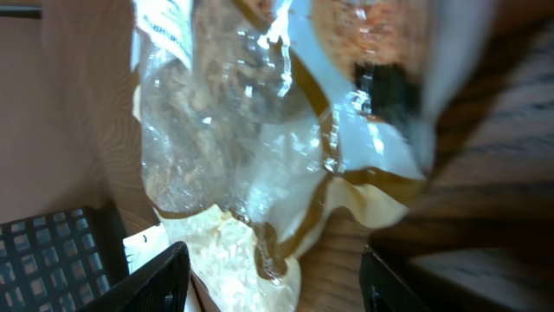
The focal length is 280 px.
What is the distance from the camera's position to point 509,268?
69mm

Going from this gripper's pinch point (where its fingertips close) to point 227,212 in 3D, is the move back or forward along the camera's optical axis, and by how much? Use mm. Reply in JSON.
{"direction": "forward", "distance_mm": 27}

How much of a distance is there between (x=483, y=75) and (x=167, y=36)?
0.327 feet

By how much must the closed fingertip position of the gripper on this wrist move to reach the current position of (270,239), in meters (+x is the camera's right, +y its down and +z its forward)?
(-0.001, -0.002, 0.013)

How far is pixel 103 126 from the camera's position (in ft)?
1.25

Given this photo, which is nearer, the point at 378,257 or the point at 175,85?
the point at 378,257

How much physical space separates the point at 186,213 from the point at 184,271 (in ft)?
0.17

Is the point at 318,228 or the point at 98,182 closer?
the point at 318,228

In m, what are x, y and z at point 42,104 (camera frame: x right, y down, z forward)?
(-0.576, -0.125, 0.691)

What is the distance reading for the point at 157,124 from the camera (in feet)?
0.42

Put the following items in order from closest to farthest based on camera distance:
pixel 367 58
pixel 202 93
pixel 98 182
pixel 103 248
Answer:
pixel 367 58 → pixel 202 93 → pixel 103 248 → pixel 98 182

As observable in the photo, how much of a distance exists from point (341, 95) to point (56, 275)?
19.28 inches

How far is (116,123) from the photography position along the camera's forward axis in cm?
32.2

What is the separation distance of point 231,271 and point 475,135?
0.11 metres

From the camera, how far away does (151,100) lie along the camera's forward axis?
0.12 metres

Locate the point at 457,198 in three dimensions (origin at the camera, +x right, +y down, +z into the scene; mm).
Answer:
(49, 12, 74)

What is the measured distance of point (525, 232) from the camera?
0.213 ft

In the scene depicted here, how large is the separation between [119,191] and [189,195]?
33.3 cm

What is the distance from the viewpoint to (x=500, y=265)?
0.231 feet

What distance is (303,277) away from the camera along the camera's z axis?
13.3cm

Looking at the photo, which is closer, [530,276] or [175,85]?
[530,276]

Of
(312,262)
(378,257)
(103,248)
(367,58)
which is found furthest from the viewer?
(103,248)

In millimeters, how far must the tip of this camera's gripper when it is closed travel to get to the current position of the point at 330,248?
30

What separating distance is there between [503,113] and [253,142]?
69mm

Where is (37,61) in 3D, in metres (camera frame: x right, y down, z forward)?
(-0.577, -0.226, 0.678)

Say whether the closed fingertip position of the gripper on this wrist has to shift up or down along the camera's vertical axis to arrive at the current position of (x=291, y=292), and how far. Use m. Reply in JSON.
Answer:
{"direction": "down", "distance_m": 0.020}

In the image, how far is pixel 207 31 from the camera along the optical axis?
0.09 metres
